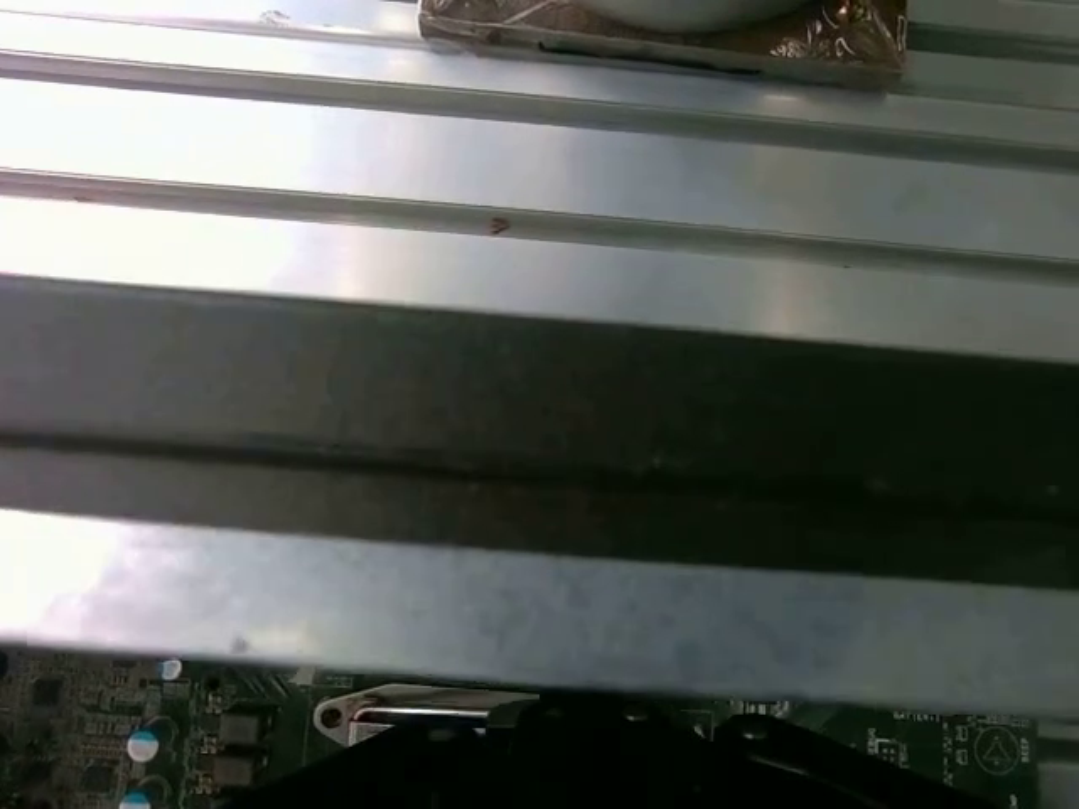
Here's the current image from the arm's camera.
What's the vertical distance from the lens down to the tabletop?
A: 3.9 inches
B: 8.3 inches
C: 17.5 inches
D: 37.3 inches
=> B: 8.3 inches
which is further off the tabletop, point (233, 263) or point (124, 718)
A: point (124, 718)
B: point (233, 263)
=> A: point (124, 718)
